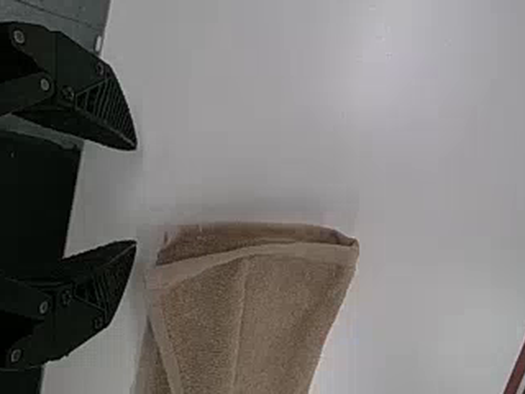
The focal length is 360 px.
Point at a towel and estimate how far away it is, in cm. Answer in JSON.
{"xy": [246, 283], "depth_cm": 24.7}
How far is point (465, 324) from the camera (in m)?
0.422
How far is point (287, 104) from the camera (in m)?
0.246
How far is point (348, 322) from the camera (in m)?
0.331
